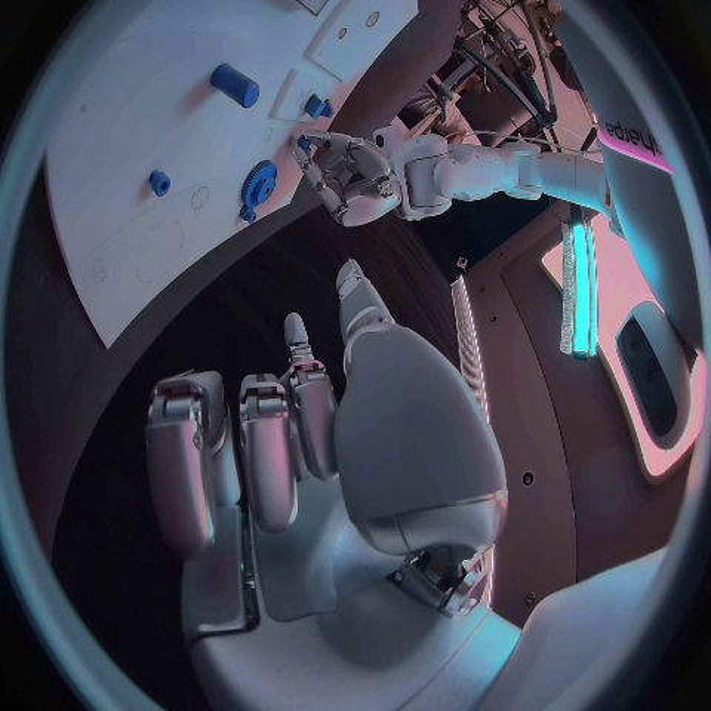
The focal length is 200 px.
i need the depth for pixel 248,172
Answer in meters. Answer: 0.197m
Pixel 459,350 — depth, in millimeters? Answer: 2088mm
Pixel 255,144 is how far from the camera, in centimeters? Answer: 16.9cm
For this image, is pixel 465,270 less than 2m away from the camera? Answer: No
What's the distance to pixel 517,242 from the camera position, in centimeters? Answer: 200.6cm
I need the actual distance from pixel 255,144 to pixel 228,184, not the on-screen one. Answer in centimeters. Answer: 5.0cm
